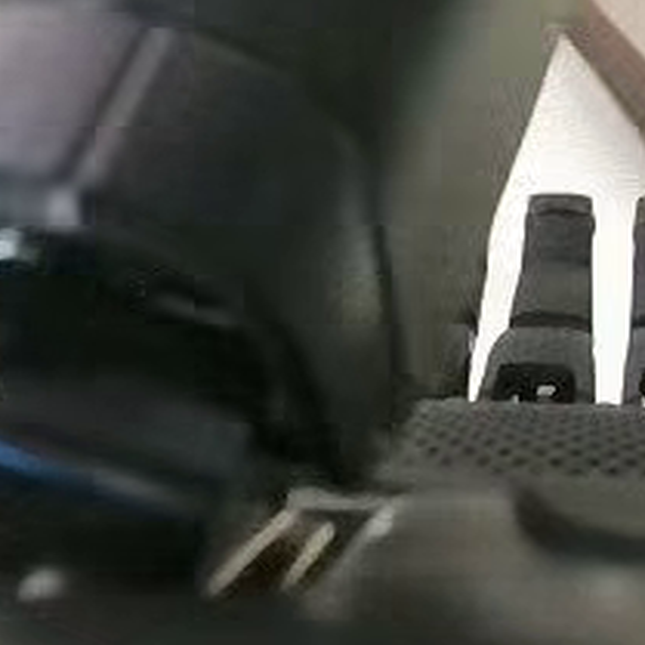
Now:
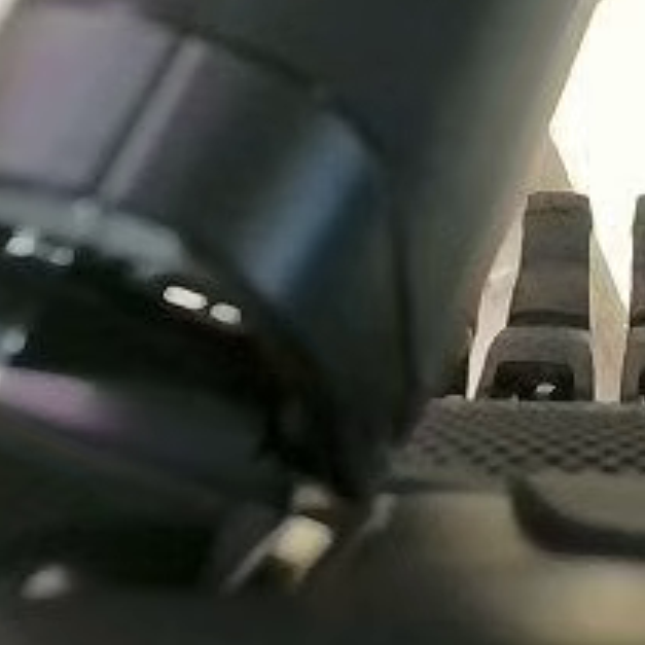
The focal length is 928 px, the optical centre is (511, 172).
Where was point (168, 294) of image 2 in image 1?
on the gripper
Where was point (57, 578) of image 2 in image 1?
on the gripper
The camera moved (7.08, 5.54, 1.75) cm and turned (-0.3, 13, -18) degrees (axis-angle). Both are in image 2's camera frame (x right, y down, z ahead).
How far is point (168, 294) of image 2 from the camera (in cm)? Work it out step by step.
Match in image 1: it moves with the camera, so can't triangulate
Estimated depth ≈ 5.3 cm
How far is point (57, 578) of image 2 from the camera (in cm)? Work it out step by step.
Match in image 1: it moves with the camera, so can't triangulate
Estimated depth ≈ 5.3 cm
